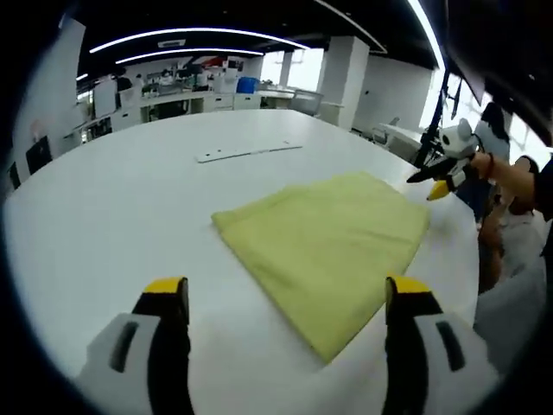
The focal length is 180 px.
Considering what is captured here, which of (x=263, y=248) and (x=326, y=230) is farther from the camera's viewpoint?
(x=326, y=230)

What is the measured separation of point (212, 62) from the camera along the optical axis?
4.968m

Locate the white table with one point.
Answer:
[112, 199]

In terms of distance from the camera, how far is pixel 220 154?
1.299 feet

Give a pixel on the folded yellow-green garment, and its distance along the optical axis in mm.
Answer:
[332, 238], 233 mm

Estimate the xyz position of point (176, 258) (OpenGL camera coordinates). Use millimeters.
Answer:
(-122, -61, -174)

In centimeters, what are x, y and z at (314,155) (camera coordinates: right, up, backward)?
(8.1, 13.1, -47.2)

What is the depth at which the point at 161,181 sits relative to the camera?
28.4cm

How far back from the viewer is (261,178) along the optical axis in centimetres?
33.6

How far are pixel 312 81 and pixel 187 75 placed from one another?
396.7 centimetres

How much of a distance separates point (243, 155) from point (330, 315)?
0.373 m

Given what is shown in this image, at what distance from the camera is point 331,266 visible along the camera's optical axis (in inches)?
7.71

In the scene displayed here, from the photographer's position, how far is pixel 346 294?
0.552 feet

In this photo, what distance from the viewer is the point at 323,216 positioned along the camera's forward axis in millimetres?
264

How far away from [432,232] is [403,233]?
96 mm

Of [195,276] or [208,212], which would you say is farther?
[208,212]

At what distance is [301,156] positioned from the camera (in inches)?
17.72

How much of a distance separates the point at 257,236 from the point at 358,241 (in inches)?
5.35

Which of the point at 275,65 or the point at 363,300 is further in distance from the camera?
the point at 275,65
